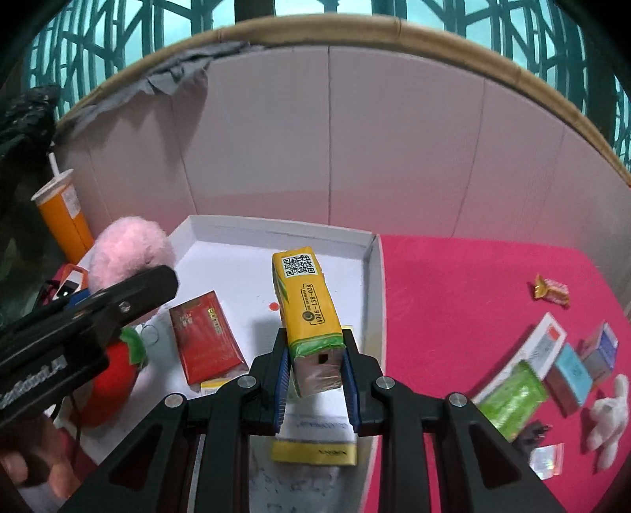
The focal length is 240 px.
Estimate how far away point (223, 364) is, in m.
0.171
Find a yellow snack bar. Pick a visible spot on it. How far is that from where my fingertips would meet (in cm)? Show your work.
Where the fingertips would meet: at (313, 339), depth ≈ 12.9 cm
Yellow snack bar: at (307, 310), depth ≈ 10.9 cm
Ahead = object depth - fingertip depth = 10.9 - 12.9 = -2.0 cm
Right of the fingertips ≈ -0.3 cm
Down from the fingertips ≈ -1.9 cm
Straight-line distance = √(ahead² + right² + down²) = √((-2.0)² + (-0.3)² + (-1.9)²) = 2.8 cm
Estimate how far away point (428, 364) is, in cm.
19.3
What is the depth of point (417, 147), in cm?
25.0
